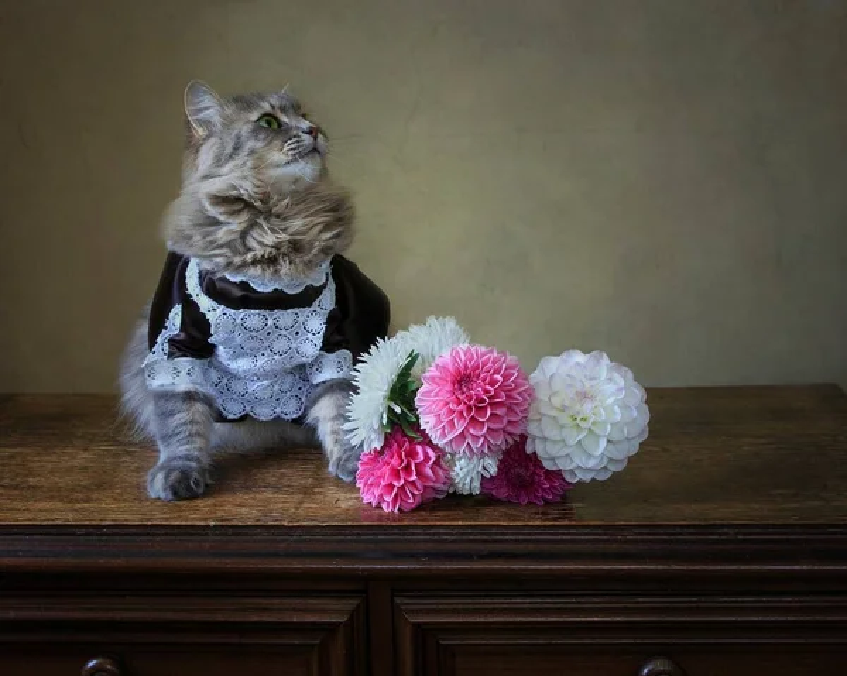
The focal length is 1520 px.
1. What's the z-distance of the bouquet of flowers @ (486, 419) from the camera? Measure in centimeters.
135.8
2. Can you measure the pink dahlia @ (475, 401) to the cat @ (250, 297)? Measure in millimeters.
244
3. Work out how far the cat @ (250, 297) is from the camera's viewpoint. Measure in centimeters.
143.8
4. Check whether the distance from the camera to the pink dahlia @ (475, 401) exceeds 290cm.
no
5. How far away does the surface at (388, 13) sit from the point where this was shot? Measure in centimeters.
175.7
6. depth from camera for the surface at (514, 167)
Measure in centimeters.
179.6
